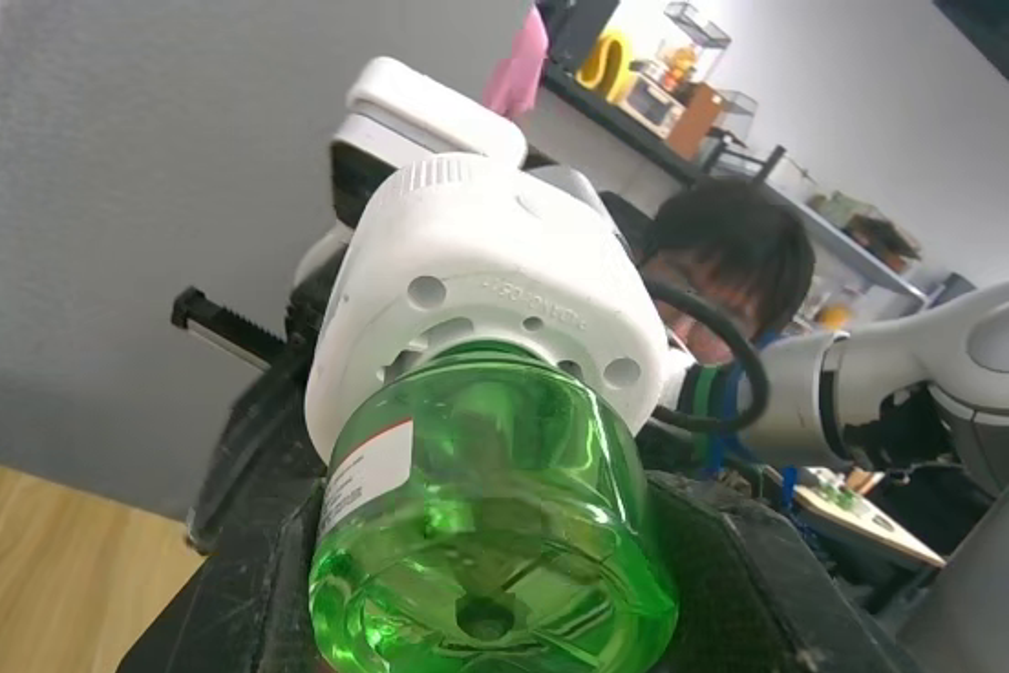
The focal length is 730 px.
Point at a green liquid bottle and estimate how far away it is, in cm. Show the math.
Location: (490, 586)
Edges: (310, 582), (644, 494)
Apparent size = √((644 - 310)² + (582 - 494)²) = 345 px
Real size ≈ 3.9 cm
Depth = focal length · real size / apparent size = 730 · 3.9 / 345 = 8.3 cm
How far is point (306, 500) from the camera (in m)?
0.086
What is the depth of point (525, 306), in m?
0.106
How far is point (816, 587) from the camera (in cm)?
6.6
